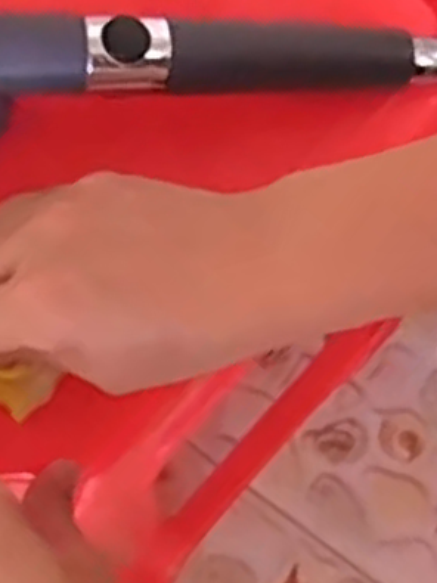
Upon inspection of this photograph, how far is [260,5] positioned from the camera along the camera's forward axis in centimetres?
45.7

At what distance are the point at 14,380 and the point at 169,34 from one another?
0.14 m

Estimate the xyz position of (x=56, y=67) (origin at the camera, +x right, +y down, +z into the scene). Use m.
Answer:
(-0.061, -0.084, 0.379)

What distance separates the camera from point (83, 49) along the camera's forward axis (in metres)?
0.38

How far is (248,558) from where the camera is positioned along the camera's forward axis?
35.32 inches

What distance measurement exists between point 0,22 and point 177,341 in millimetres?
139

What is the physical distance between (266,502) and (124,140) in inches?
21.33

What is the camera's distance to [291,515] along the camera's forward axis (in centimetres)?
91.0

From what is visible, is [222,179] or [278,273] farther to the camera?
[222,179]

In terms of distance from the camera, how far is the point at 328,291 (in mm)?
323

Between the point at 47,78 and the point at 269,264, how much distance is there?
12.0 cm

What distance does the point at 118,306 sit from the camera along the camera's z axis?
33.0cm

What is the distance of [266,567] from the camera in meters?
0.90

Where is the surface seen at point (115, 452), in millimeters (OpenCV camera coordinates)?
(-47, 74, 481)

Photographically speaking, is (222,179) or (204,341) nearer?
(204,341)

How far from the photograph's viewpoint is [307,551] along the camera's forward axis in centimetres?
90.4

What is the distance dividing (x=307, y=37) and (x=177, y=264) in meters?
0.13

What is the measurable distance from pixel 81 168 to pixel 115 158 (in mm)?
15

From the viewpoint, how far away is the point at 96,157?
43.6 cm

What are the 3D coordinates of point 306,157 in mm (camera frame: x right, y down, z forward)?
(38, -59, 446)
